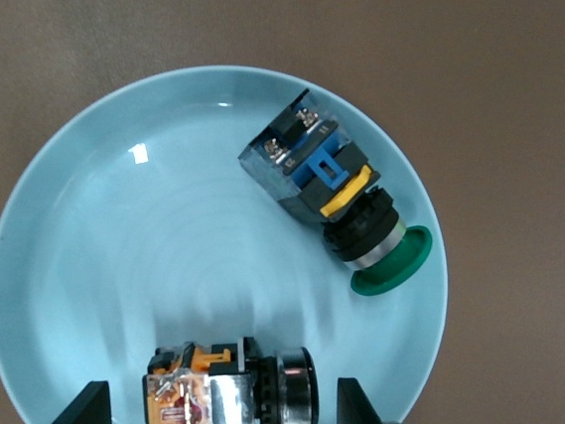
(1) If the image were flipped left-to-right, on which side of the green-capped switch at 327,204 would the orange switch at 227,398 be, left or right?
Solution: Right.
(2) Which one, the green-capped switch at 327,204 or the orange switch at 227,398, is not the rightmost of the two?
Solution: The orange switch.
